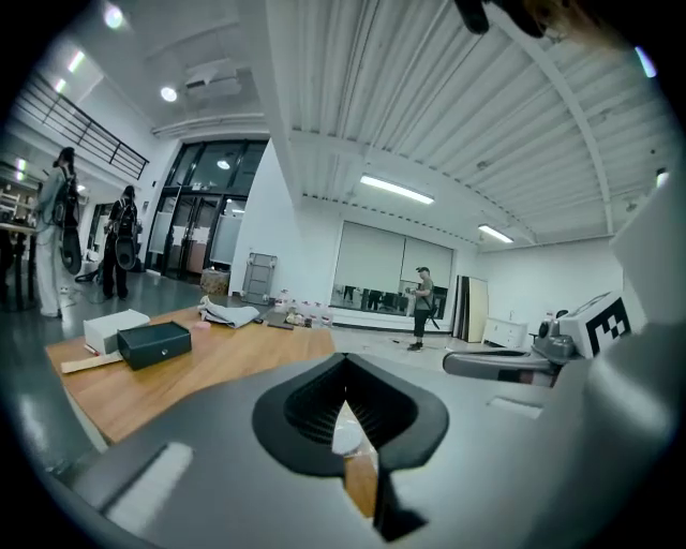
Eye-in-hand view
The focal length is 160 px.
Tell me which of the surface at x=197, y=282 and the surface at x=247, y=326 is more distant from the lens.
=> Looking at the surface at x=197, y=282 and the surface at x=247, y=326, the one further back is the surface at x=197, y=282.
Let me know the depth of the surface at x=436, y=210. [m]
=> The scene depth at the surface at x=436, y=210 is 2.97 m.
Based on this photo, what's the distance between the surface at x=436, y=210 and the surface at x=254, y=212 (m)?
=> The segment joining the surface at x=436, y=210 and the surface at x=254, y=212 has a length of 4.00 m.
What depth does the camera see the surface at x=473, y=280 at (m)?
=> In camera coordinates, the surface at x=473, y=280 has a depth of 3.76 m.
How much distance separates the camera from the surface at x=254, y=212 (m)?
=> The range from the camera to the surface at x=254, y=212 is 3.33 m.
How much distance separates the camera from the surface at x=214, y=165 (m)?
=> In this image, the depth of the surface at x=214, y=165 is roughly 3.52 m.
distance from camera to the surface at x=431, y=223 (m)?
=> The distance between the lens and the surface at x=431, y=223 is 3.66 m.
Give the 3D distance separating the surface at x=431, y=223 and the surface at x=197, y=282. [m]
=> Measured point to point, the surface at x=431, y=223 and the surface at x=197, y=282 are 6.13 m apart.
